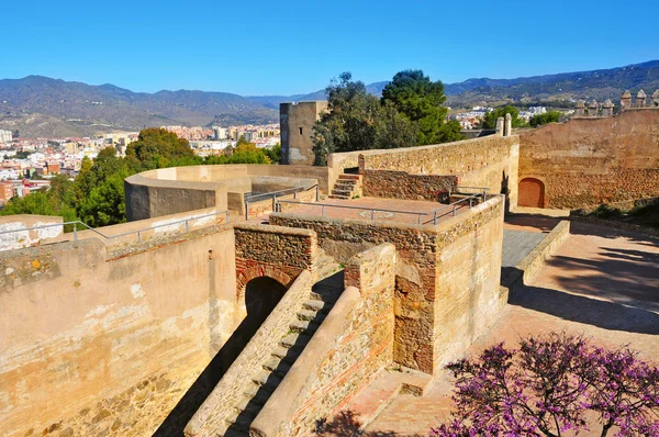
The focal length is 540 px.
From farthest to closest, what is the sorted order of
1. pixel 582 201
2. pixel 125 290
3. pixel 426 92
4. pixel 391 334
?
pixel 426 92 → pixel 582 201 → pixel 391 334 → pixel 125 290

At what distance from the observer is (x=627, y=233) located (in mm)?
24984

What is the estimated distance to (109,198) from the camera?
1168 inches

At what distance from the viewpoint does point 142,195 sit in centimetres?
1339

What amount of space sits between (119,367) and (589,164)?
89.7 ft

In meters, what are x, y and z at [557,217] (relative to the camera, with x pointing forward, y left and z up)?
(28.45, -11.99, 0.03)

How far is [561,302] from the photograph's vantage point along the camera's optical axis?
15414 mm

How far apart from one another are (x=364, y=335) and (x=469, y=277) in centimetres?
314

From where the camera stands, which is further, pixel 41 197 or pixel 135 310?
pixel 41 197

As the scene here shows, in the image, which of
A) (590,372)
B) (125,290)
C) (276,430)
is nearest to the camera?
(590,372)

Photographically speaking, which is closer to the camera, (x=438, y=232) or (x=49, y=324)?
(x=49, y=324)

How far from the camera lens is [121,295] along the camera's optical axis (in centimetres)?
859

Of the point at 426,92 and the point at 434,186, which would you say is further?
the point at 426,92

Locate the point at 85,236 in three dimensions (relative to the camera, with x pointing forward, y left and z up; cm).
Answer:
(954, 431, -32)

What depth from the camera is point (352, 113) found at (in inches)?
987

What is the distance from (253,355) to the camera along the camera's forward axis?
8.58 meters

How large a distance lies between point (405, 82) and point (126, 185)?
35.0m

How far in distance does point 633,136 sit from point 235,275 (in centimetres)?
2515

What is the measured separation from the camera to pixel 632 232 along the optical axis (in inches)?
992

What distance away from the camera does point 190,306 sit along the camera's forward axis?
984 centimetres

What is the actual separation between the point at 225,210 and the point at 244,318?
254cm

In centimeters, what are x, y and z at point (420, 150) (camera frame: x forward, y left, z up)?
(1828, -306, 228)

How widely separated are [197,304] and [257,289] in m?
1.67
